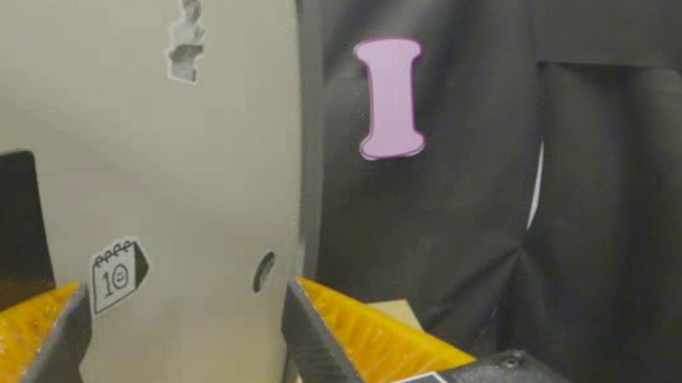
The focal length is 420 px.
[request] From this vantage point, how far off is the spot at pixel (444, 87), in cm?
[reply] 100.2 cm
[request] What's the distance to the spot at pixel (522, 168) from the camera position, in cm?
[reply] 110.6 cm
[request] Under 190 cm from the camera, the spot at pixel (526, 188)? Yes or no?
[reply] yes
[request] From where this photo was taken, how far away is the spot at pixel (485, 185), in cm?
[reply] 110.3 cm
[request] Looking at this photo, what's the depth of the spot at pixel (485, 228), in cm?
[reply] 114.8 cm
